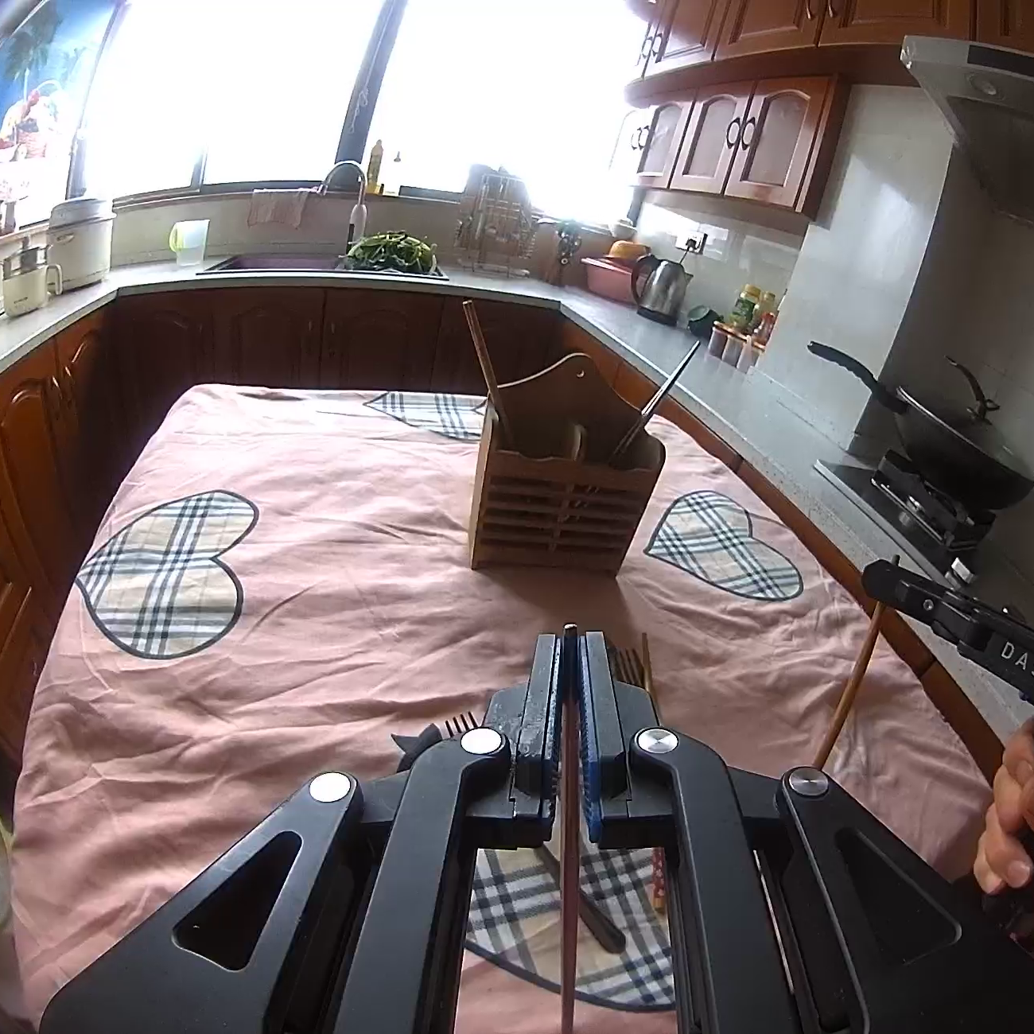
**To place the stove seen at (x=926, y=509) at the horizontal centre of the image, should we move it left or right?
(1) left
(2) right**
1

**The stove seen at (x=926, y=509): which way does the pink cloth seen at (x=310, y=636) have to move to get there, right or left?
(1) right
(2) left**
1

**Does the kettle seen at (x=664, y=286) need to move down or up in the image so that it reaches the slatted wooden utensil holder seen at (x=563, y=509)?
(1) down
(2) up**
1

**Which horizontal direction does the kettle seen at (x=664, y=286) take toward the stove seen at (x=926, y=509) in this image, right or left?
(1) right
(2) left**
1

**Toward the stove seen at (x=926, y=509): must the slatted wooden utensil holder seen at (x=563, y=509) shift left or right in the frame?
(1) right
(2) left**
1

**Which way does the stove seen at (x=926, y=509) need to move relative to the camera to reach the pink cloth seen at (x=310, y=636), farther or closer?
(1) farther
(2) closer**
2

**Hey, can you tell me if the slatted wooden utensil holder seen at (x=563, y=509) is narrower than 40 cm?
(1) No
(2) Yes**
2

